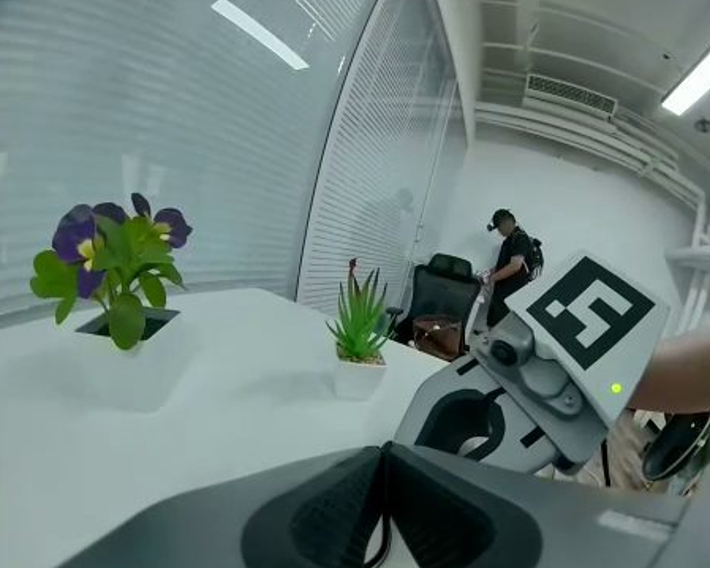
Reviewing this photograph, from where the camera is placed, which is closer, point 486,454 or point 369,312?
point 486,454

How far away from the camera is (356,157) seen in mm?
795

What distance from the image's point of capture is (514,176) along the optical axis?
7.646 feet

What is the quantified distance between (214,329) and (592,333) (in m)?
0.394

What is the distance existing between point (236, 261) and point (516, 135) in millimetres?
3294

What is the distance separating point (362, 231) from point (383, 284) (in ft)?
1.442

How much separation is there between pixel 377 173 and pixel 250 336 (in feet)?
2.767

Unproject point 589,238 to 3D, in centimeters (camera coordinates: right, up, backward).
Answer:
(258.8, 64.9, -198.2)

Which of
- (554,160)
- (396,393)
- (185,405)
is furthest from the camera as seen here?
(554,160)

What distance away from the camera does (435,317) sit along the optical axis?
135.7cm

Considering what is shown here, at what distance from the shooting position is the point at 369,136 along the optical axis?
32.31 inches

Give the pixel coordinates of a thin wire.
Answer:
(385, 545)

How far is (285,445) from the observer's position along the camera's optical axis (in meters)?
0.152

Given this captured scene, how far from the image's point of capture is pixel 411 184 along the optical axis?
1.305 metres

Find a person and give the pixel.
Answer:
(511,250)

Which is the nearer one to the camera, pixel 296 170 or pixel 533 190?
pixel 296 170

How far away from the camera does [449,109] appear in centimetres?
152.4

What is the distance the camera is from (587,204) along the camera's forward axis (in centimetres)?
198.4

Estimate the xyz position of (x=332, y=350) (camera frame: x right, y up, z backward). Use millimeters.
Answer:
(-33, -95, -335)
